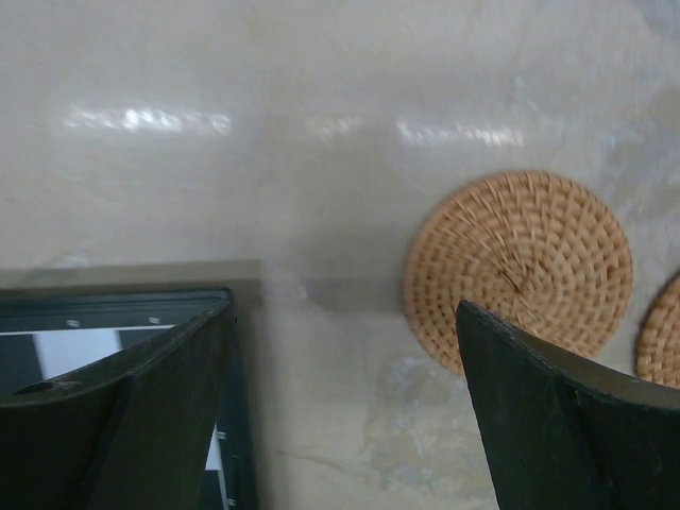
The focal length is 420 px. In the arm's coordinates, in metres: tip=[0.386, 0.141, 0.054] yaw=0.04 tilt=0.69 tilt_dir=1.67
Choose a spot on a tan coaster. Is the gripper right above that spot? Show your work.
Tan coaster: at (525, 244)
Going straight down, the gripper lands at: (349, 285)
Error right in the image ≈ 0.076 m
Error up in the image ≈ 0.019 m
Image right, in the arm's axes = (cos(yaw), sin(yaw)) = (cos(0.04), sin(0.04)) = (0.999, 0.040)
Image up, in the arm's axes = (-sin(yaw), cos(yaw)) = (-0.040, 0.999)
Move = error right × image right + error up × image up = 0.076 × (0.999, 0.040) + 0.019 × (-0.040, 0.999) = (0.075, 0.022) m
Goal = tip + move = (0.386, 0.141) + (0.075, 0.022) = (0.461, 0.163) m
Distance to move = √(0.075² + 0.022²) = 0.078 m
Lined up (within 0.02 m)? 0.078 ≥ 0.02, so no
